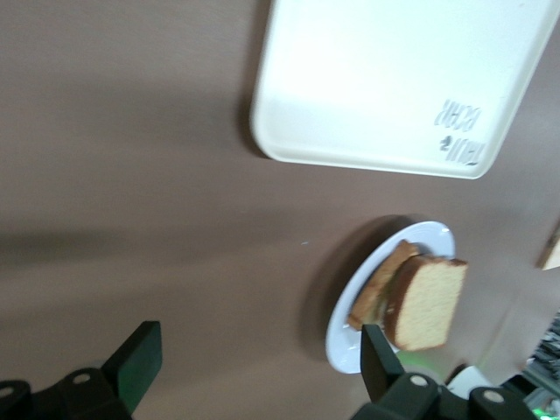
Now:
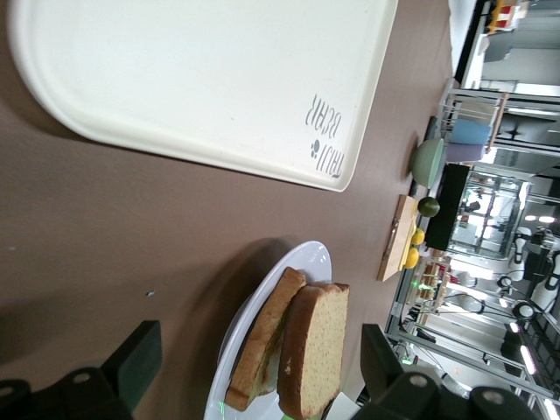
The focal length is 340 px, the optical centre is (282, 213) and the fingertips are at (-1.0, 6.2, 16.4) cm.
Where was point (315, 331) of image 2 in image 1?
[416, 289]
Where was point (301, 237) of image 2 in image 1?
[428, 216]
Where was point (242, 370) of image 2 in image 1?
[360, 305]
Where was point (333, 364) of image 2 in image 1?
[437, 321]
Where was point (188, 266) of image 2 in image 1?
[329, 229]
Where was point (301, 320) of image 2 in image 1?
[405, 279]
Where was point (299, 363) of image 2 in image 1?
[398, 308]
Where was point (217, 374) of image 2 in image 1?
[340, 302]
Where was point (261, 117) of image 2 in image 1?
[389, 129]
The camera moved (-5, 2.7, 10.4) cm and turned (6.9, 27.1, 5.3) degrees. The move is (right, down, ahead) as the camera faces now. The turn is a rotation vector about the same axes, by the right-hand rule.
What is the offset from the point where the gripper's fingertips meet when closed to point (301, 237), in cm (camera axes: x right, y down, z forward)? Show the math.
Match in image 1: (428, 216)
Lens distortion: small
Without the rotation = (428, 216) rotated by (-6.9, -27.1, -5.3) degrees = (261, 251)
Parallax in x = 261 - 301 = -40 px
Pixels from centre = 261 - 282 = -21 px
Depth = (focal length · move right - pixels from centre · move ahead) / parallax = (340 · (-5) - (-21) · 10.4) / (-40) = (-1700 - (-218.4)) / (-40) = -1481.6 / (-40) = 37.0 cm
Right of the camera = (x - centre x) · depth / focal length = (301 - 282) · 37.0 / 340 = 2.1 cm
Down from the camera = (y - centre y) · depth / focal length = (237 - 213) · 37.0 / 340 = 2.6 cm
From the fingertips = (right, down, depth) - fingertips = (2.1, 2.6, 37.0) - (-1.0, 6.2, 16.4) = (3.1, -3.6, 20.6) cm
Between the fingers? no
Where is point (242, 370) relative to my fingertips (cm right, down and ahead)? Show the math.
Match in image 1: (360, 305)
Lens distortion: small
Without the rotation = (360, 305) rotated by (-6.9, -27.1, -5.3) degrees = (207, 351)
Parallax in x = 207 - 242 = -35 px
Pixels from centre = 207 - 282 = -75 px
Depth = (focal length · move right - pixels from centre · move ahead) / parallax = (340 · (-5) - (-75) · 10.4) / (-35) = (-1700 - (-780)) / (-35) = -920 / (-35) = 26.3 cm
Right of the camera = (x - centre x) · depth / focal length = (242 - 282) · 26.3 / 340 = -3.1 cm
Down from the camera = (y - centre y) · depth / focal length = (370 - 213) · 26.3 / 340 = 12.1 cm
From the fingertips = (right, down, depth) - fingertips = (-3.1, 12.1, 26.3) - (-1.0, 6.2, 16.4) = (-2.1, 5.9, 9.9) cm
Between the fingers? no
